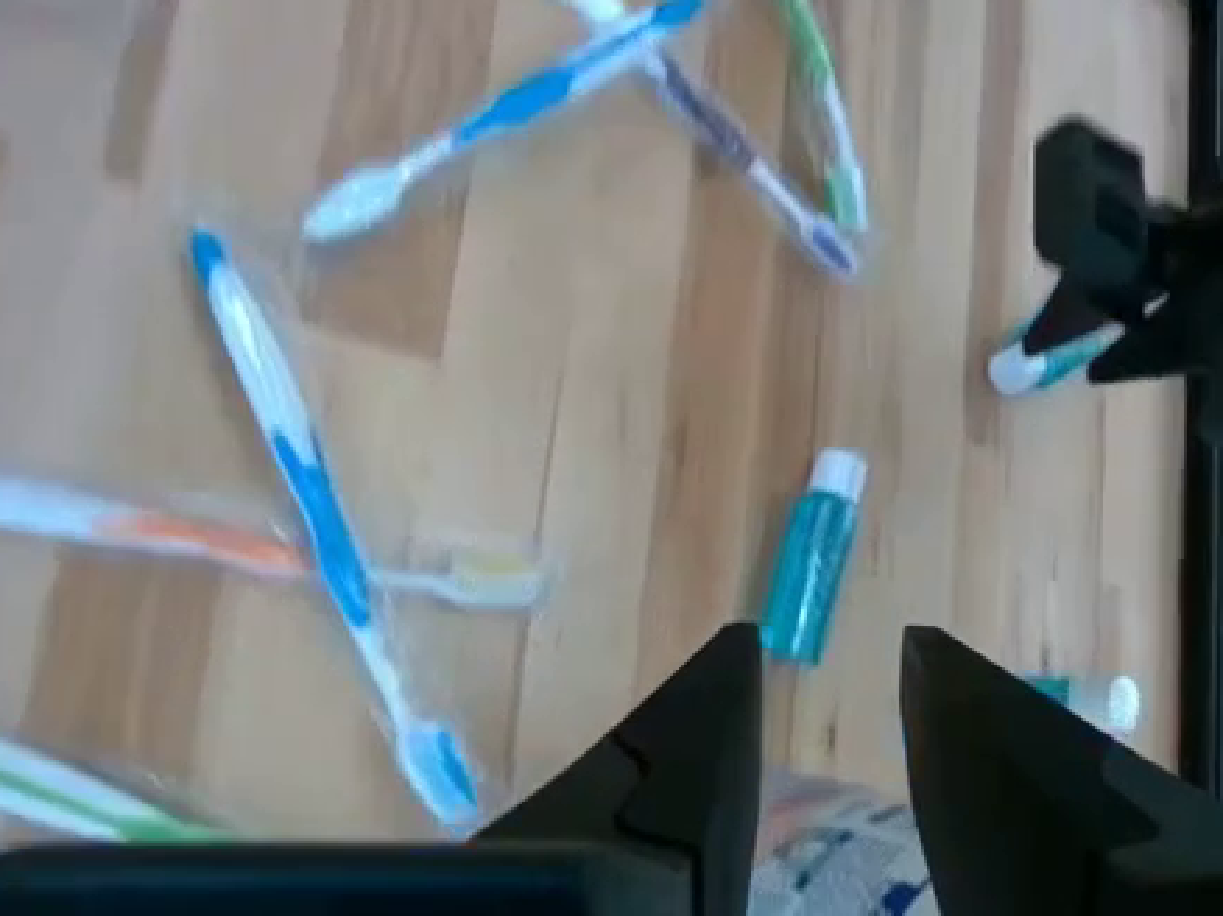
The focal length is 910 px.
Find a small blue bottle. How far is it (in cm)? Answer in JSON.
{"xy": [822, 520], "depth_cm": 37.4}
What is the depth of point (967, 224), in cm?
47.7
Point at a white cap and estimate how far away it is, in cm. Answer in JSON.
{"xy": [841, 470], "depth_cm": 38.1}
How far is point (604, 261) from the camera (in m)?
0.340
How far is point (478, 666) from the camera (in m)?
0.299
